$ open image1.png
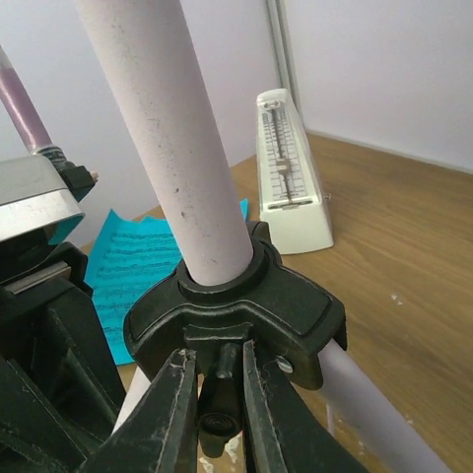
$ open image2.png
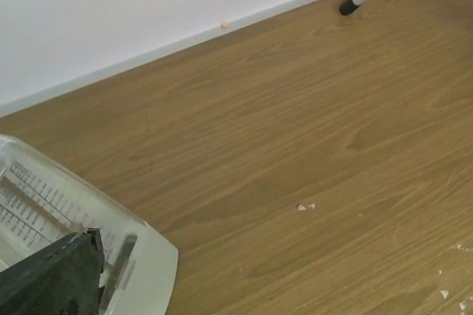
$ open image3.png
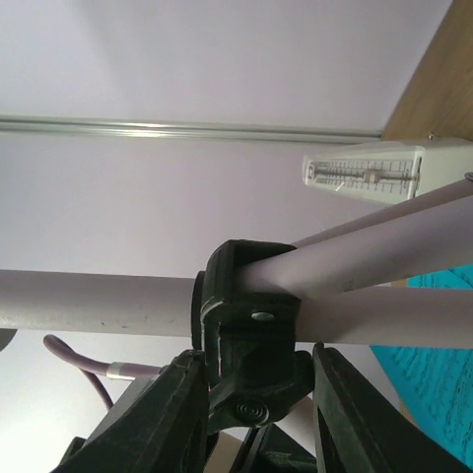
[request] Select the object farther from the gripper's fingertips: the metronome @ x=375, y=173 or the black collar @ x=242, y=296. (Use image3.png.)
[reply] the metronome
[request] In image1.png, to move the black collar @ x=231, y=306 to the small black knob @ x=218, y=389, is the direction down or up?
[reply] down
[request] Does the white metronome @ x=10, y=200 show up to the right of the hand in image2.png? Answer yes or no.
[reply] no
